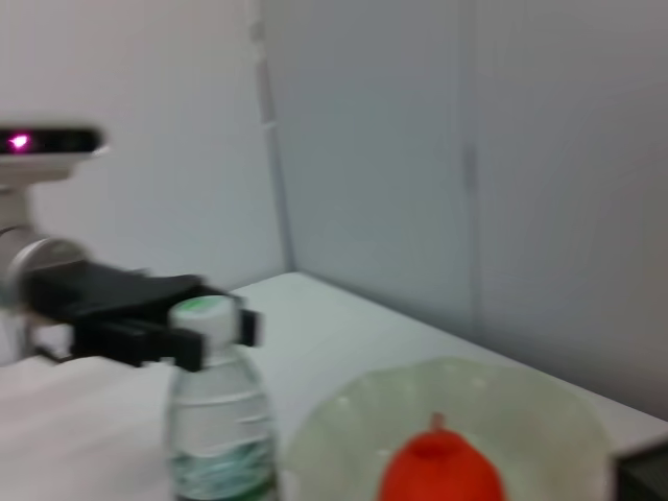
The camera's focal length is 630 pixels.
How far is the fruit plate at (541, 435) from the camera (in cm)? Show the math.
True size ≈ 21.1 cm
Edge pixels: (301, 429), (603, 429)
Size in the image = 603 − 301 = 302 px
Depth = focal length × true size / size in the image = 630 × 21.1 / 302 = 44.0 cm
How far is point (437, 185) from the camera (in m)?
0.71
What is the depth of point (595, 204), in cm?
55.2
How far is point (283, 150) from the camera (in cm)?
94.3
